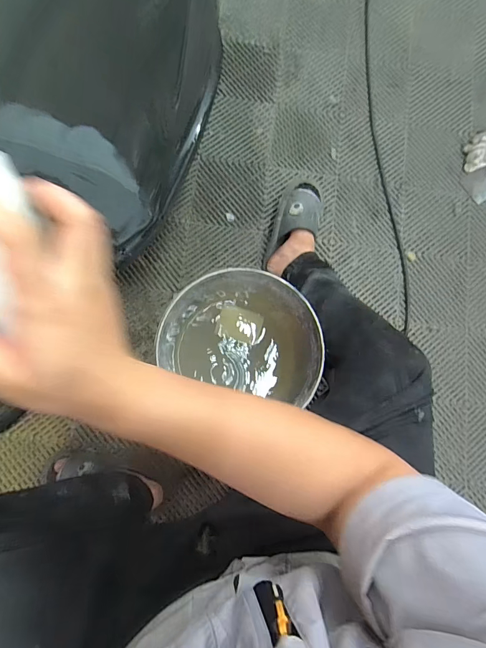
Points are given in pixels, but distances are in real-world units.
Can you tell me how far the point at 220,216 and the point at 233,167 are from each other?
0.485 ft

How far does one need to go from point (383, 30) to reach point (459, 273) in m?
0.734

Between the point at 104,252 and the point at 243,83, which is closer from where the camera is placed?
the point at 104,252

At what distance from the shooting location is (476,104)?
1.030 m

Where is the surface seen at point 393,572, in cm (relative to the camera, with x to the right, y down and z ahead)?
(9.6, 15.8, 22.6)

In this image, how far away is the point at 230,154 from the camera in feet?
3.310

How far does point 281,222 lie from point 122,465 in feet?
2.333

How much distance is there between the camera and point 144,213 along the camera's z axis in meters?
0.544

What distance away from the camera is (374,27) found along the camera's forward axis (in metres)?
1.027

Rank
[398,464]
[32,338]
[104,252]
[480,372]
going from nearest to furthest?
[32,338]
[104,252]
[398,464]
[480,372]

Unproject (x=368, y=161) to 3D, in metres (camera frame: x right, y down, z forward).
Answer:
(0.365, -0.474, 1.034)

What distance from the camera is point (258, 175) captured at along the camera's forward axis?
1009mm

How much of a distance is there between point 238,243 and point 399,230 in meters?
0.467

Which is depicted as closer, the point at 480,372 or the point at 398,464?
the point at 398,464

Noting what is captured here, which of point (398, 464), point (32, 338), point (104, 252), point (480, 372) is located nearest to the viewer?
point (32, 338)

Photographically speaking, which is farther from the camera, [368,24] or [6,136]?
[368,24]

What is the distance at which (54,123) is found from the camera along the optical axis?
0.303 m

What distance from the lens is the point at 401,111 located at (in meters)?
1.031

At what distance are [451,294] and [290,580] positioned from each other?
98.0cm

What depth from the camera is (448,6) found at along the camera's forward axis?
101.3cm

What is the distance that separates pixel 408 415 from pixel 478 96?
41.00 inches

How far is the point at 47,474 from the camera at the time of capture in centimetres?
79.9

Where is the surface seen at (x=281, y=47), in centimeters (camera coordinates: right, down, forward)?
(11.1, -79.8, 102.7)
